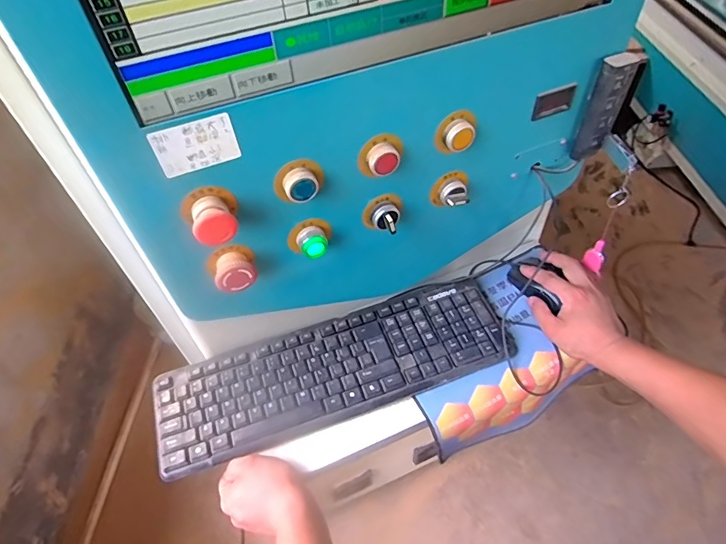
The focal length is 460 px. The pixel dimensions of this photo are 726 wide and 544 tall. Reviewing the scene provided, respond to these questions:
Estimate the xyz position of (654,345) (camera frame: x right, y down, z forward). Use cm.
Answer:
(134.0, 33.7, 212.7)

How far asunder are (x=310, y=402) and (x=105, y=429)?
5.365 ft

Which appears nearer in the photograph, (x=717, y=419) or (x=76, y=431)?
(x=717, y=419)

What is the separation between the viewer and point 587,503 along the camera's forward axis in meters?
1.559

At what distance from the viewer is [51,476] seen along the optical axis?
147.9 centimetres

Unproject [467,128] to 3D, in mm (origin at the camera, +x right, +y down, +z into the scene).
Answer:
(99, -136, 438)

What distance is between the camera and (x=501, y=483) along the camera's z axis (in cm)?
159.3

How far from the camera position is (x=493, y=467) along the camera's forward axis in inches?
63.95

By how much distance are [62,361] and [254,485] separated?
4.844 ft

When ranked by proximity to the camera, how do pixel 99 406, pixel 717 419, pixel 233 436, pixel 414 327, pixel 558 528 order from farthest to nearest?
pixel 99 406, pixel 558 528, pixel 414 327, pixel 233 436, pixel 717 419

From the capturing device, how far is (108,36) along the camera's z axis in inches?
11.23

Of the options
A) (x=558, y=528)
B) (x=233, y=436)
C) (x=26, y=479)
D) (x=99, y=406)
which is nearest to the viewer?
(x=233, y=436)

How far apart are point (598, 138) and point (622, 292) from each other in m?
2.133

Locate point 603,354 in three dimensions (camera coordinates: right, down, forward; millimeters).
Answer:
(289, 99, 556)

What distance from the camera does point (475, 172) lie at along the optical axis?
588 mm

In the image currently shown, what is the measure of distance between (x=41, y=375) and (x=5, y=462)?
0.293 metres

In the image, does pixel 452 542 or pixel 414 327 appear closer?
pixel 414 327

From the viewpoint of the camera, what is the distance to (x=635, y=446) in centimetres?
169.3

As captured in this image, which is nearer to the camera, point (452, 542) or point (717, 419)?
point (717, 419)

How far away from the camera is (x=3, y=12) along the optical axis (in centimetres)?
25.4

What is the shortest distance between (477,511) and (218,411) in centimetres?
129.2

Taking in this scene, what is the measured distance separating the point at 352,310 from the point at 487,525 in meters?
1.244

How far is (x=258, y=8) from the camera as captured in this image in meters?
0.308
